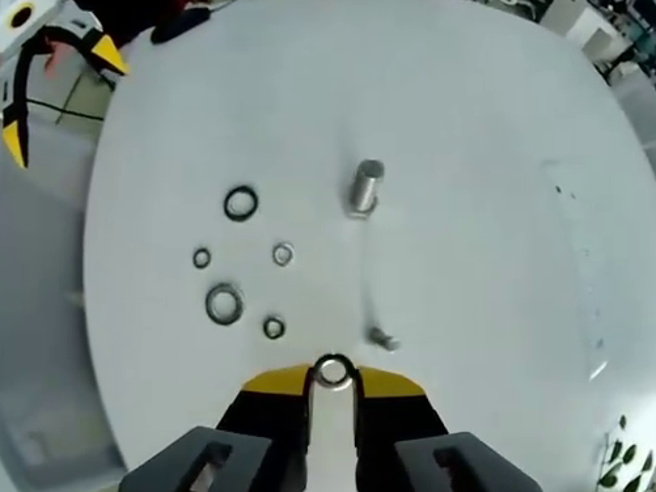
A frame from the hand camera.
The spot at 270,174 lies at roughly 0.248 metres from the camera.
Seen from the camera, the spot at 147,50 lies at a depth of 0.297 metres.
Taking depth into account, the spot at 270,174 and the spot at 211,59 are 0.213 metres apart.
Between the spot at 111,293 and the spot at 211,59, the one more in the foreground is the spot at 111,293.
The spot at 474,80 appears at a camera distance of 0.296 metres.
